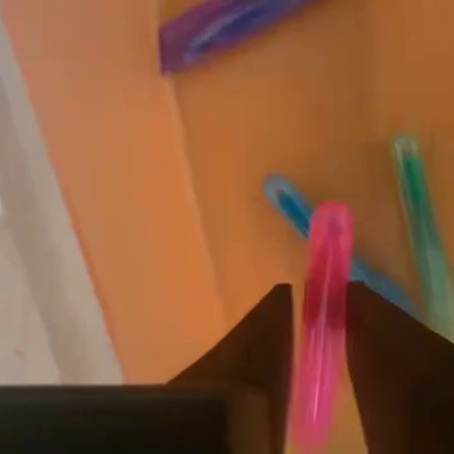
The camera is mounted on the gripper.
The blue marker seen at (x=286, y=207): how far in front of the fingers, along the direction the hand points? 4.7cm
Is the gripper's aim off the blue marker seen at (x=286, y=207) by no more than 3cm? yep
